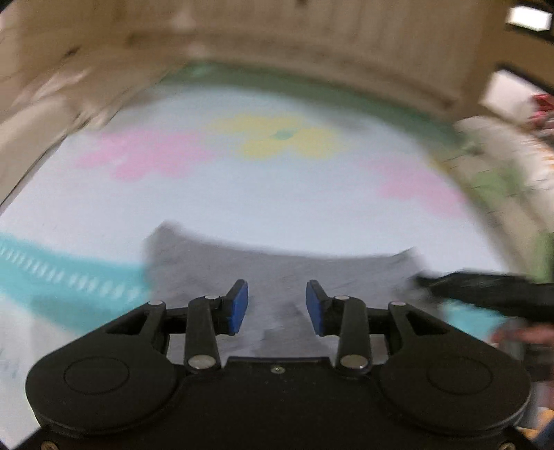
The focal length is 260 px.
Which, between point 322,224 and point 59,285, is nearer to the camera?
point 59,285

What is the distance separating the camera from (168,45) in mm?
912

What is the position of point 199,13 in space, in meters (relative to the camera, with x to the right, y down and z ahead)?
(-0.351, -0.979, 0.840)

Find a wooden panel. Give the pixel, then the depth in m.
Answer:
[312,42], 0.947 m

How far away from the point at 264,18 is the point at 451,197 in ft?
3.470

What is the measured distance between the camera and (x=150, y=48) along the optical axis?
35.48 inches

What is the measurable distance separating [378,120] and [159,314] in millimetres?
1066

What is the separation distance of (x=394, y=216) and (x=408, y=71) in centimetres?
103.8

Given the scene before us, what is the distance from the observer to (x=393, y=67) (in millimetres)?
1018

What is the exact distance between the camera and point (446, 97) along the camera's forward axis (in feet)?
3.568

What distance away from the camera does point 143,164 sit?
17.72 inches

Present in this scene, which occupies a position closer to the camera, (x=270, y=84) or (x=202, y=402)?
(x=202, y=402)

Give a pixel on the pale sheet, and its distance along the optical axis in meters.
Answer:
(277, 194), 0.465 meters

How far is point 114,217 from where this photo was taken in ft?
1.131

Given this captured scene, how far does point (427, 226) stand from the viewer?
48.4cm

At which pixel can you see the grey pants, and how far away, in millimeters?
(277, 270), 319 millimeters

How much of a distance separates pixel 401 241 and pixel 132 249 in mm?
437

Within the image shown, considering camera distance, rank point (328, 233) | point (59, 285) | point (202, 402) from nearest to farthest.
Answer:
point (202, 402), point (59, 285), point (328, 233)

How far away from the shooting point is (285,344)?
0.825ft

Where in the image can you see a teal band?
(69, 280)

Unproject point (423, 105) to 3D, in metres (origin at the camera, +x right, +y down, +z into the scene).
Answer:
(0.801, -0.674, 1.138)
